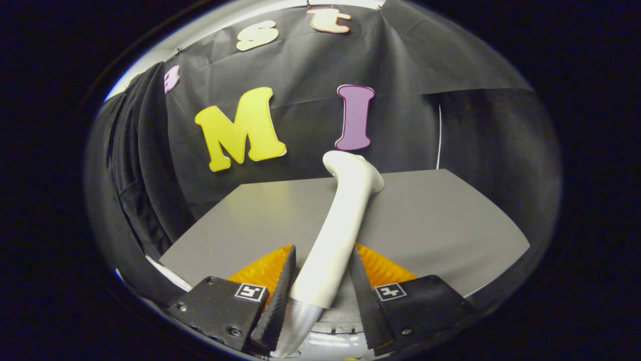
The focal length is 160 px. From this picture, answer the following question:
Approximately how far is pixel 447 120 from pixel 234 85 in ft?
2.666

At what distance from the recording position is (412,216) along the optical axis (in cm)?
16.3

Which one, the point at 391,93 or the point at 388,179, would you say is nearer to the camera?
the point at 388,179

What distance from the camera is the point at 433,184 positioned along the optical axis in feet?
0.735

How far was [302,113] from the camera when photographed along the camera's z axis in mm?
506

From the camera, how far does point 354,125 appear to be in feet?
1.709

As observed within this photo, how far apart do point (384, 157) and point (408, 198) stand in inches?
15.86

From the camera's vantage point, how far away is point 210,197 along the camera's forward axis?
0.653m

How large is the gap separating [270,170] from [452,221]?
1.959 ft

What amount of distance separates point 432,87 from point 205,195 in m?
1.108

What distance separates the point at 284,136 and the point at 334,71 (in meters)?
0.328

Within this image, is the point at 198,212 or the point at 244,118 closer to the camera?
the point at 244,118

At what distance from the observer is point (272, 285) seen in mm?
76

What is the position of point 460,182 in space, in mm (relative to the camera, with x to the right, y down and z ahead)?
(238, 0, 206)

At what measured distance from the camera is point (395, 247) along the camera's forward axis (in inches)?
5.07

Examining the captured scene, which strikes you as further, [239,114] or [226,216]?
[239,114]

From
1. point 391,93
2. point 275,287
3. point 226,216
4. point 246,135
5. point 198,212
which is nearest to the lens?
point 275,287

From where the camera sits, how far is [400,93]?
44.0cm

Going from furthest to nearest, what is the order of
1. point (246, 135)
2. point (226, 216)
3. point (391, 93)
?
point (246, 135) > point (391, 93) > point (226, 216)

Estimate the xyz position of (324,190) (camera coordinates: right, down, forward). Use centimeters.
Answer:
(-0.1, 1.5, 27.7)

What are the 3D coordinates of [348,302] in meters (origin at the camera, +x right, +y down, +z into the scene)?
(0.018, 0.104, 0.088)

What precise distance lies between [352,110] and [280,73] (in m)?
0.309

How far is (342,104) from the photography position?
48.8cm
